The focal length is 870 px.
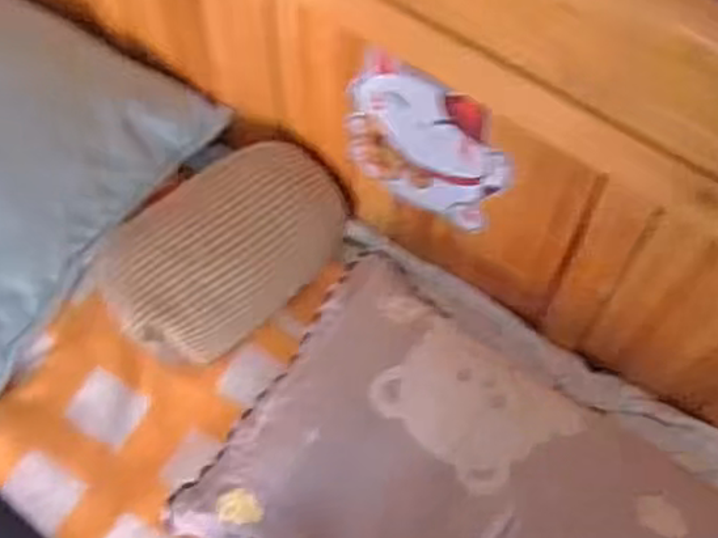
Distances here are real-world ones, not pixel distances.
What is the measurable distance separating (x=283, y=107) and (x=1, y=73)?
24.7 cm

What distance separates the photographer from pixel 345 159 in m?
0.806

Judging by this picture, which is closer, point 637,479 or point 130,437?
point 637,479

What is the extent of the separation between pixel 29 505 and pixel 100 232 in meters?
0.252

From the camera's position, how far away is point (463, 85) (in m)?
0.638

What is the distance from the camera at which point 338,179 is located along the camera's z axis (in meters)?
0.832

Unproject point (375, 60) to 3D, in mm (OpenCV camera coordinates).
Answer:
(13, -151, 680)

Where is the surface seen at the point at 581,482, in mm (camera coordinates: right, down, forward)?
(177, 170, 669)

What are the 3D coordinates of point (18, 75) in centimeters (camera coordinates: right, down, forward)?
(-29.6, -16.4, 81.3)

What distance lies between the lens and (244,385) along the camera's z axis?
78.4 centimetres

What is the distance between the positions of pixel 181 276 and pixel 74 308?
130 millimetres

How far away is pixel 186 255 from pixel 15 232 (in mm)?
145

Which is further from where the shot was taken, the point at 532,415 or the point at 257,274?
the point at 257,274

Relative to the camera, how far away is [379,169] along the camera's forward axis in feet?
2.561

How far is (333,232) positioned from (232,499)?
0.881 ft

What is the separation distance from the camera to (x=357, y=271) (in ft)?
2.649

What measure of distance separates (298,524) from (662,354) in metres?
0.347

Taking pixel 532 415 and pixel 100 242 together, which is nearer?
pixel 532 415

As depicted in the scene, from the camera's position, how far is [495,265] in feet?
2.572

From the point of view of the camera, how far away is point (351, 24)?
0.660 metres

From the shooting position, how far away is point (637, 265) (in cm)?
66.2
